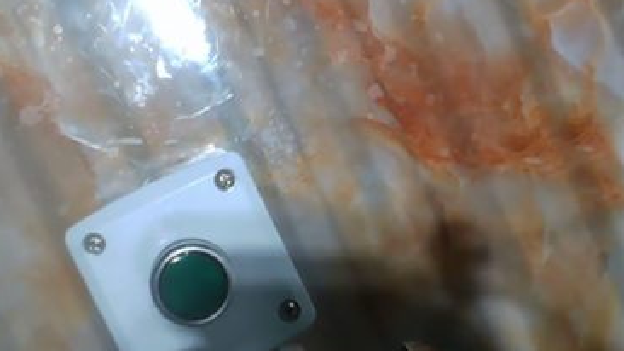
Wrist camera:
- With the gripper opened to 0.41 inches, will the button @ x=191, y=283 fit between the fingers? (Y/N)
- N
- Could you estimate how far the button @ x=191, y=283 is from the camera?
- 10.4 inches
